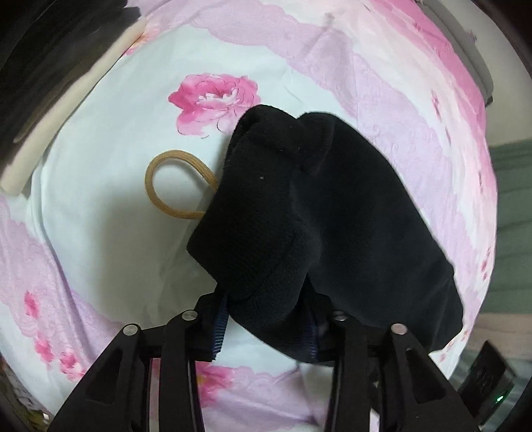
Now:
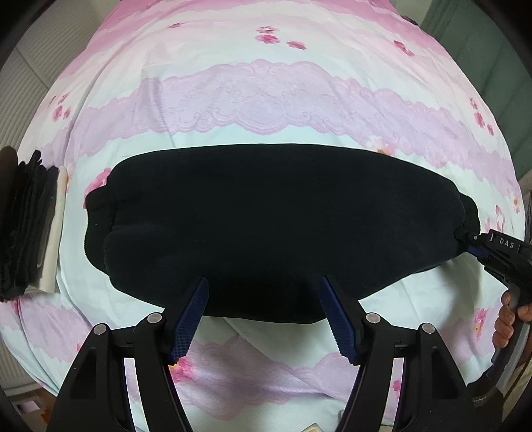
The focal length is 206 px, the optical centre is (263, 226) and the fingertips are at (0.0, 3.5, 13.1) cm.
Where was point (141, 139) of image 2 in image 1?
[321, 95]
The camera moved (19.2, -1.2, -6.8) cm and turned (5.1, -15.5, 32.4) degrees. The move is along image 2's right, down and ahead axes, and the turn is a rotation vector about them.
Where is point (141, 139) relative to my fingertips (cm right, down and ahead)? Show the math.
In image 1: (321, 95)
Lens distortion: too large to triangulate
Depth by eye: about 23.0 cm
Right of the camera: about -16.9 cm
Down from the camera: about -12.1 cm
Offset = (right, down, depth) - fingertips = (-16.9, -12.1, 23.0) - (0.0, 3.5, 13.1) = (-16.9, -15.6, 9.9) cm
If I closed now, would that point be between the fingertips? no
